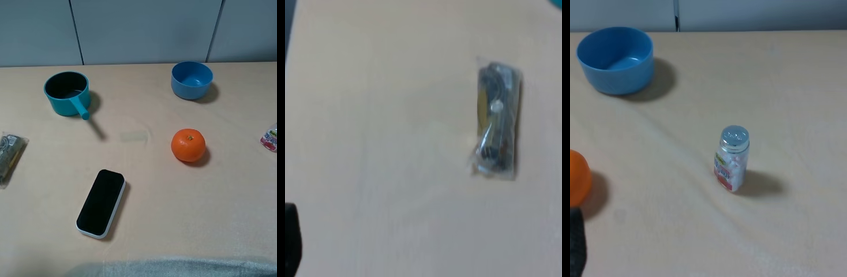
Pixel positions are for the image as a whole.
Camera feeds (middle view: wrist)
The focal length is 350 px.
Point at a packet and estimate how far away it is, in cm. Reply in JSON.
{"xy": [497, 118], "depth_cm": 34.6}
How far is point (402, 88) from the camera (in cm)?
41.4
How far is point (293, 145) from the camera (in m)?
0.390
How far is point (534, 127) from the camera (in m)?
0.378
